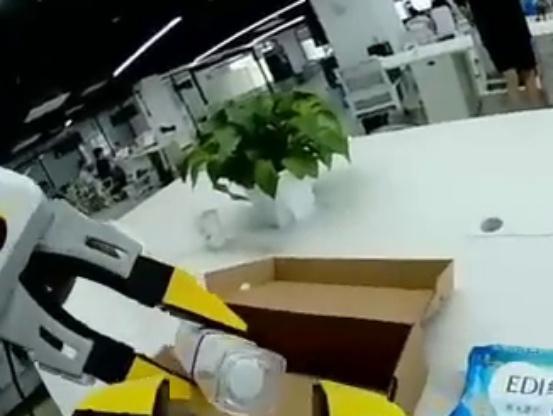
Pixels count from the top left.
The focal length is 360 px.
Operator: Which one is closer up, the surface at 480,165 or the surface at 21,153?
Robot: the surface at 480,165
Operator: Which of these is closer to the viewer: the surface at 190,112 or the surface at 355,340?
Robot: the surface at 355,340
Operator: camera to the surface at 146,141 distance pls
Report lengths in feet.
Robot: 19.2 ft
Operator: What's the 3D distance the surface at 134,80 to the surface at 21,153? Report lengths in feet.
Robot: 8.2 ft
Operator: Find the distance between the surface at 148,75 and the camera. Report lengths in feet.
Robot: 19.1 ft
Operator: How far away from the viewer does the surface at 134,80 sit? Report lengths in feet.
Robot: 19.0 ft
